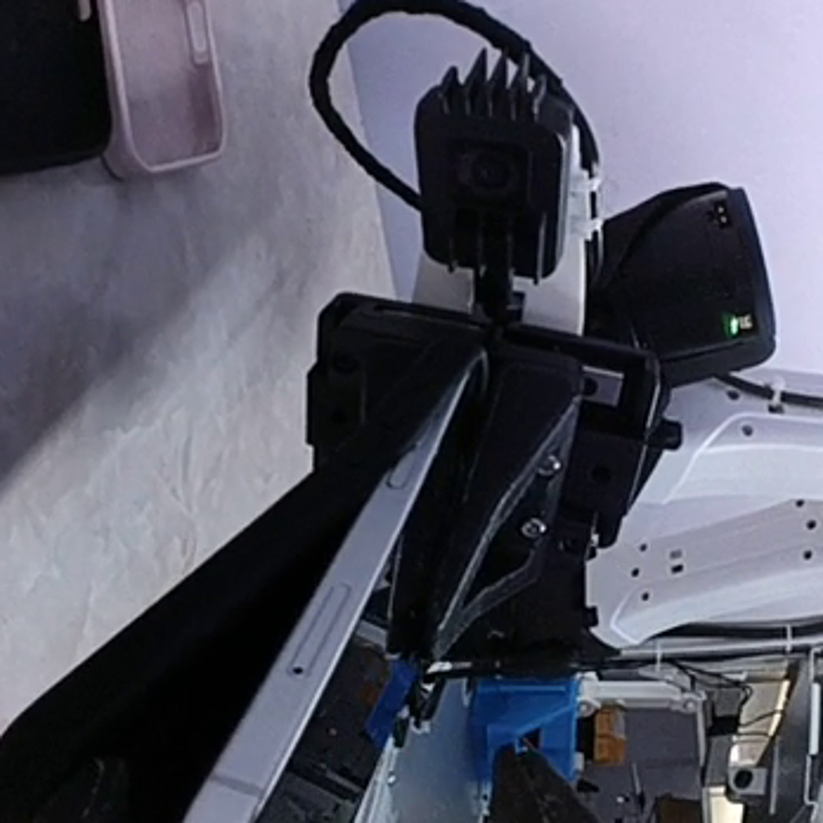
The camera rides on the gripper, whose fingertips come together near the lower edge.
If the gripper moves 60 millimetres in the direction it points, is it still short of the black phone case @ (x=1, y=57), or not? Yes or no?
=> Yes
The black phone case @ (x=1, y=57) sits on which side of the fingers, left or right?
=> Left
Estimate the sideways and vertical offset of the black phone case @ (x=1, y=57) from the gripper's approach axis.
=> Left 79 millimetres; up 76 millimetres
